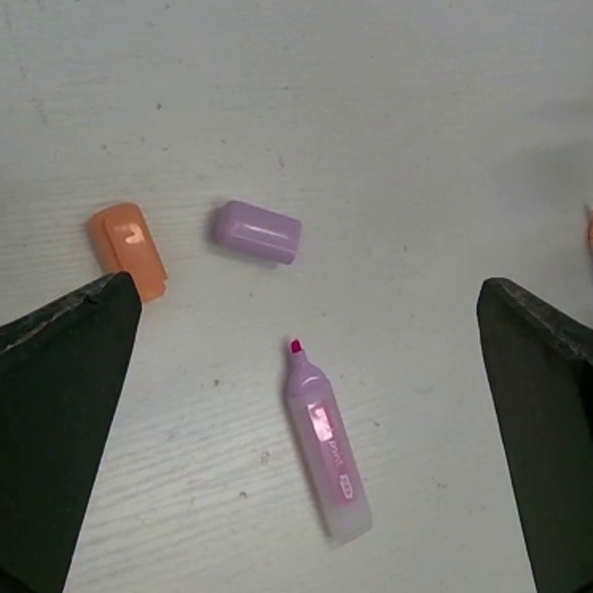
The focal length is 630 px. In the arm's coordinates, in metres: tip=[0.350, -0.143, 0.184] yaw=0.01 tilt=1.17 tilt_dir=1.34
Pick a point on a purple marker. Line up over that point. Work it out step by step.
Purple marker: pixel (324, 440)
Going straight down, the gripper lands at: (143, 324)
Error right in the picture ≈ 0.090 m
Error up in the picture ≈ -0.054 m
Picture right, in the arm's axes = (cos(yaw), sin(yaw)) = (cos(0.01), sin(0.01)) = (1.000, 0.010)
Picture up, in the arm's axes = (-sin(yaw), cos(yaw)) = (-0.010, 1.000)
Move = error right × picture right + error up × picture up = 0.090 × (1.000, 0.010) + (-0.054) × (-0.010, 1.000) = (0.091, -0.053) m
Target = tip + move = (0.350, -0.143) + (0.091, -0.053) = (0.441, -0.196) m
Distance to move = √(0.091² + (-0.053)²) = 0.105 m
Lined up to begin with (within 0.02 m)? 0.105 ≥ 0.02, so no
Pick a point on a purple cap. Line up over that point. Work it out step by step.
Purple cap: pixel (252, 230)
Going straight down, the gripper lands at: (143, 324)
Error right in the picture ≈ 0.045 m
Error up in the picture ≈ 0.047 m
Picture right, in the arm's axes = (cos(yaw), sin(yaw)) = (cos(0.01), sin(0.01)) = (1.000, 0.010)
Picture up, in the arm's axes = (-sin(yaw), cos(yaw)) = (-0.010, 1.000)
Move = error right × picture right + error up × picture up = 0.045 × (1.000, 0.010) + 0.047 × (-0.010, 1.000) = (0.045, 0.047) m
Target = tip + move = (0.350, -0.143) + (0.045, 0.047) = (0.395, -0.096) m
Distance to move = √(0.045² + 0.047²) = 0.065 m
Lined up to begin with (within 0.02 m)? 0.065 ≥ 0.02, so no
